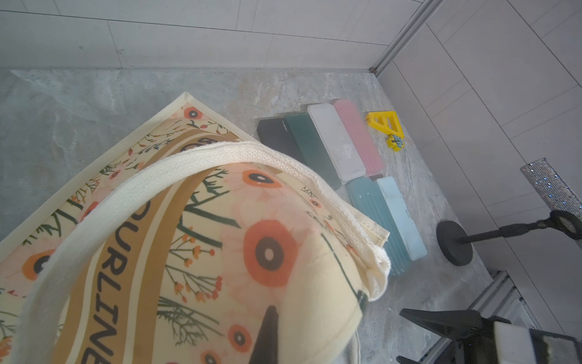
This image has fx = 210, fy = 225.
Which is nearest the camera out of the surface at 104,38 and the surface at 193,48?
The surface at 104,38

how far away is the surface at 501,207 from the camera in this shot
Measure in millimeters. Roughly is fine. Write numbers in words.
Six hundred thirty-nine millimetres

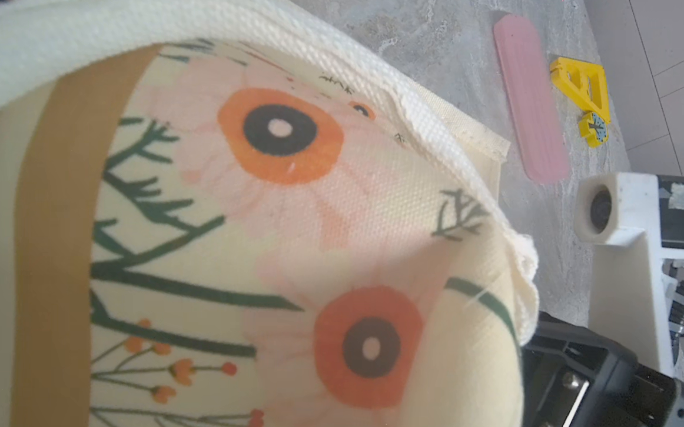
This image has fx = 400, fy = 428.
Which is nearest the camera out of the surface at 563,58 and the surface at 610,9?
The surface at 563,58

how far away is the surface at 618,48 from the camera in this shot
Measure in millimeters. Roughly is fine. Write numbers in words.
Six hundred fifty-three millimetres

